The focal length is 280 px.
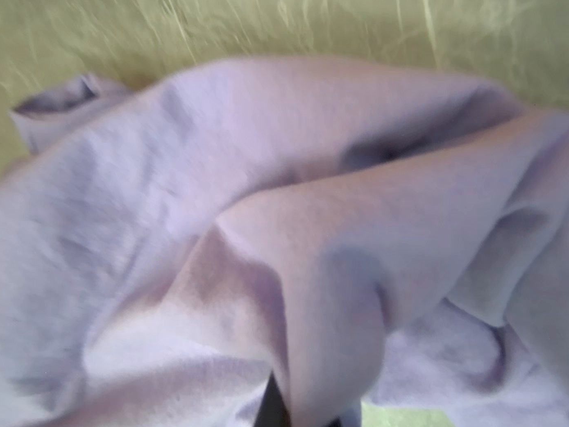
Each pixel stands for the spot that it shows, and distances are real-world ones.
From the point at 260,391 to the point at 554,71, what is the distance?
16.8cm

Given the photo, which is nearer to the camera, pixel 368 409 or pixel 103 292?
pixel 103 292

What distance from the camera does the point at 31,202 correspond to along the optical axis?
10.5cm

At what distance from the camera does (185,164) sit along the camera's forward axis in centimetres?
11.7

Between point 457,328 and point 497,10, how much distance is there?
0.121 metres

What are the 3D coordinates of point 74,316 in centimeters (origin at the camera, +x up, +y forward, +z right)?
(-4.1, 12.2, -8.8)

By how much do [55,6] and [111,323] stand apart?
17.6cm

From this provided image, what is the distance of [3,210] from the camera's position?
0.338 feet

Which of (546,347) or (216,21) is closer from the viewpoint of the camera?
(546,347)

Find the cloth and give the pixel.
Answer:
(297, 228)

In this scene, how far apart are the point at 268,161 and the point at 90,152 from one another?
6.6 centimetres

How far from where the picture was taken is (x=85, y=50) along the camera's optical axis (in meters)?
0.167

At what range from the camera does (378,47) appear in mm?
119

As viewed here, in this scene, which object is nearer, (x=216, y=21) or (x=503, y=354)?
(x=503, y=354)

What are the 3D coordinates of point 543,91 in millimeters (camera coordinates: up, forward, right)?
(45, 103, 103)

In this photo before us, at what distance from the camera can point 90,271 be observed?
0.395 ft

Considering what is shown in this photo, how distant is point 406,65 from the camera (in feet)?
0.383

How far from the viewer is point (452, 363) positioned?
114 millimetres
